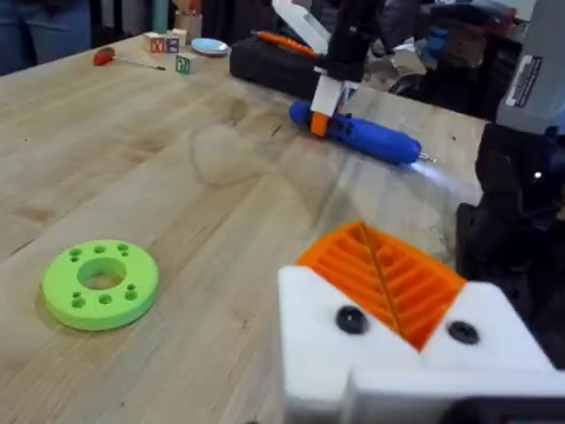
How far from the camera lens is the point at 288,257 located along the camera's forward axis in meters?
0.437

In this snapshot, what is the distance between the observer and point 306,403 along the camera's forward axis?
0.090m

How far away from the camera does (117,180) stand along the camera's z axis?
48.5cm

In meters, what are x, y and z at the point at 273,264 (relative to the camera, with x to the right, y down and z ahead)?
(-0.009, 0.052, 0.424)

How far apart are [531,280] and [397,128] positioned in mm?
400

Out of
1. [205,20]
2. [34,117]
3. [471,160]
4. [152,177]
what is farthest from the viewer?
[205,20]

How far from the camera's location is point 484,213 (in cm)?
46.1

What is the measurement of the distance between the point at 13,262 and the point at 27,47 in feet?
3.439

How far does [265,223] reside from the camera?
0.476 m

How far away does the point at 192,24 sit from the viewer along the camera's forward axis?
3.165 ft

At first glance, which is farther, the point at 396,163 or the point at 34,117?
the point at 396,163

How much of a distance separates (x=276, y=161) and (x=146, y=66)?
0.377 metres

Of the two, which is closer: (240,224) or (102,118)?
(240,224)

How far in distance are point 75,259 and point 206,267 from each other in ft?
0.374

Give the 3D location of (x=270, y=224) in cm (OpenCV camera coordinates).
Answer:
(-1.4, 1.4, 47.7)

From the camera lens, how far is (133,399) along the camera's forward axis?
28.4 centimetres

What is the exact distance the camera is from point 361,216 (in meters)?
0.529

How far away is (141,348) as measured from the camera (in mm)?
317

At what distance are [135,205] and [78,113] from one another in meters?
0.235

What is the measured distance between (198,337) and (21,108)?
1.492 ft

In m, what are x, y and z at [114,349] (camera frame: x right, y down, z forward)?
(-0.125, 0.102, 0.312)

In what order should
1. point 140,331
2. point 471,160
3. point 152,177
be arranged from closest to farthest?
point 140,331
point 152,177
point 471,160
